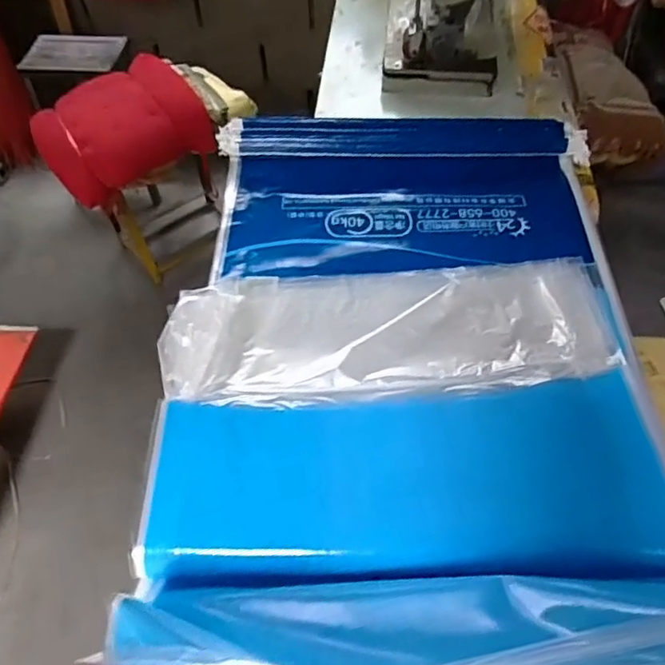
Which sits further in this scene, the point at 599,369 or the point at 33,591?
the point at 33,591

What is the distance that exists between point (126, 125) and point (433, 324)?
111.6 centimetres

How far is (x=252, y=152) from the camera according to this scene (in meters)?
0.958

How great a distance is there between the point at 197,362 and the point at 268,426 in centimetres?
13.3

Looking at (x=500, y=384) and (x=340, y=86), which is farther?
(x=340, y=86)

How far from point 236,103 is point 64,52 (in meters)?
0.702

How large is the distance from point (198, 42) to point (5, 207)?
3.179ft

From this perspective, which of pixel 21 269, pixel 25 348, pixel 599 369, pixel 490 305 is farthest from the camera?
pixel 21 269

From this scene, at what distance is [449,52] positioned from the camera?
1228 mm

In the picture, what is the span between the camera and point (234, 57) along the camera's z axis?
217.0 cm

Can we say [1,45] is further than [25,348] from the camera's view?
Yes

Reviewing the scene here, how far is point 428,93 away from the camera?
121.5cm

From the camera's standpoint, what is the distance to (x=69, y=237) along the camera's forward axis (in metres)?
2.117

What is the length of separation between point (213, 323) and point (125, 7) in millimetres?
1862

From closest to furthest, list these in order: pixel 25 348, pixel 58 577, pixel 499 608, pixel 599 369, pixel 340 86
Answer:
pixel 499 608 → pixel 599 369 → pixel 340 86 → pixel 58 577 → pixel 25 348

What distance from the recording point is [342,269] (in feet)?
2.808

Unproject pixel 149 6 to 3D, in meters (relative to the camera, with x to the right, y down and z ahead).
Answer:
(-0.684, -1.215, 2.036)

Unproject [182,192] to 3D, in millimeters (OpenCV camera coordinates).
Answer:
(-576, -540, 2099)

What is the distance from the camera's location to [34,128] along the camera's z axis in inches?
58.69

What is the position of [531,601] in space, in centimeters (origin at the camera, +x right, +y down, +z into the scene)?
(16.9, 22.8, 46.3)

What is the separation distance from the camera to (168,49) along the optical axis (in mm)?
2144

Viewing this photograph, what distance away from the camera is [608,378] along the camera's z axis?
0.676 m

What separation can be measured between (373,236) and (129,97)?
99.3 cm
